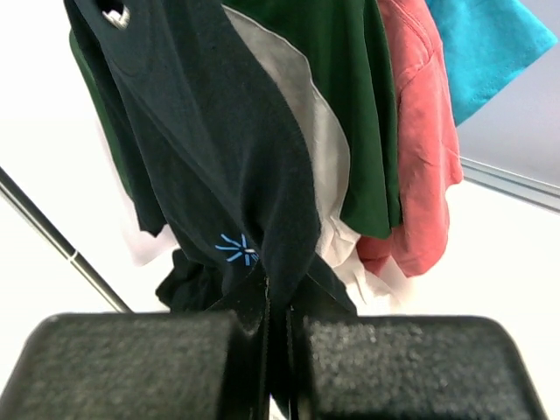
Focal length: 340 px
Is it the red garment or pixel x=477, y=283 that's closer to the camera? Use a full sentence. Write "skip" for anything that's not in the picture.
In this photo, of the red garment and pixel x=477, y=283, the one closer to the camera is the red garment.
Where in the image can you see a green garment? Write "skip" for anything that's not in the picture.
x=367, y=115
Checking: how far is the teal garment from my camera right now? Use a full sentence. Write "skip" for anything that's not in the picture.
Looking through the camera, the teal garment is about 359 mm away.
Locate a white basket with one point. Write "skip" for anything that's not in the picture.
skip
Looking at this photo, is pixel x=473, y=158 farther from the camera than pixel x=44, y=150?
yes
